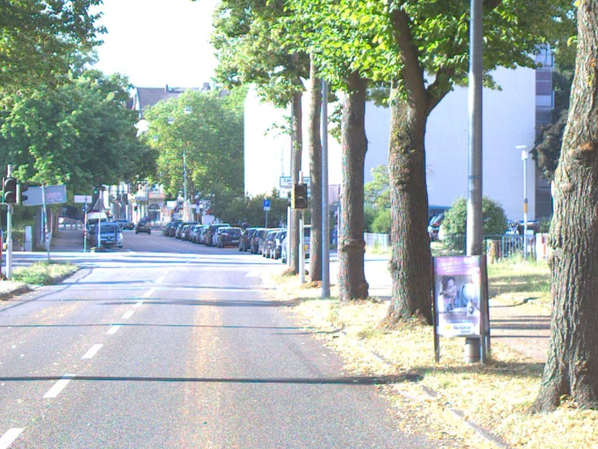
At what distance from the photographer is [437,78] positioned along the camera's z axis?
2764 centimetres

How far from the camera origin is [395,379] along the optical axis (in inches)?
866

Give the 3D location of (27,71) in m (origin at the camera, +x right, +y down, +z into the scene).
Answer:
(-6.62, -3.70, 49.09)

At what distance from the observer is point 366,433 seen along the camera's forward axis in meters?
16.1

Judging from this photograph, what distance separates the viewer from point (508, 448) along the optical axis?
47.4 ft

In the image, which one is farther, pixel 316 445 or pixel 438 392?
pixel 438 392

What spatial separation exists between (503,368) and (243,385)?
294 cm

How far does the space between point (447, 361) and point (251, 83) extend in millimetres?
42503

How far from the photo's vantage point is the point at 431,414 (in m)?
17.8

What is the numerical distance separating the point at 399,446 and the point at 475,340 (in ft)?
24.0

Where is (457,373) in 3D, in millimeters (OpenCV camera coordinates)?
(1716, 1610, 21961)

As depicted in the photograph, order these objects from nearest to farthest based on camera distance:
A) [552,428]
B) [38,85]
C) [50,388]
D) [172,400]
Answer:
[552,428] < [172,400] < [50,388] < [38,85]

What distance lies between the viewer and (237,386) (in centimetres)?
2095

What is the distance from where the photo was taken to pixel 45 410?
1812cm

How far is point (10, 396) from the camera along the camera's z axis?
1979cm

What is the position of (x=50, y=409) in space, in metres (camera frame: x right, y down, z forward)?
(-2.25, 1.66, 18.17)

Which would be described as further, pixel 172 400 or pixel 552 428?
pixel 172 400

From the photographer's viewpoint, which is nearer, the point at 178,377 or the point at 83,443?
the point at 83,443

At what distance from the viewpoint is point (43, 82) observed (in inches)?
1929

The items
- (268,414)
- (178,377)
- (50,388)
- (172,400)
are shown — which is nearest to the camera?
(268,414)

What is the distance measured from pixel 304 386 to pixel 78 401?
3063 millimetres

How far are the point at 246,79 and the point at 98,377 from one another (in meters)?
42.9

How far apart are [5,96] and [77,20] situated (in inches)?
296
